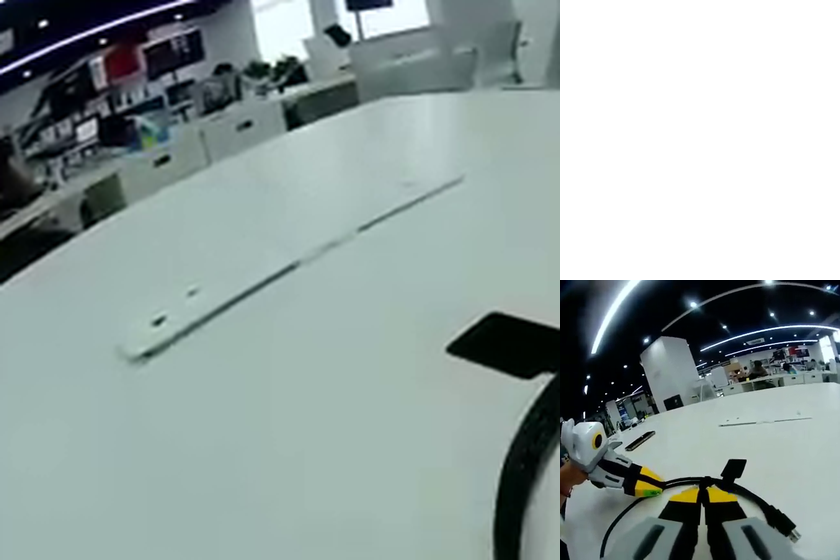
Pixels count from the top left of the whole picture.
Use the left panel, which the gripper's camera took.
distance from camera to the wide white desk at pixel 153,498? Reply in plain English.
Measured from the camera, the wide white desk at pixel 153,498 is 20.7 centimetres away.
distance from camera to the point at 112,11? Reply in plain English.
Measured from the camera, the point at 112,11 is 600.8 centimetres away.
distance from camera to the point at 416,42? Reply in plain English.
Measured from the camera, the point at 416,42 is 237.3 centimetres away.
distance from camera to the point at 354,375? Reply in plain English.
Measured from the camera, the point at 354,375 is 23.0 centimetres away.
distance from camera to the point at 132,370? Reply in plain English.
Measured from the camera, the point at 132,370 is 32.0 centimetres away.
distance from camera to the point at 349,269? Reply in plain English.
Measured from the camera, the point at 349,269 is 33.4 centimetres away.
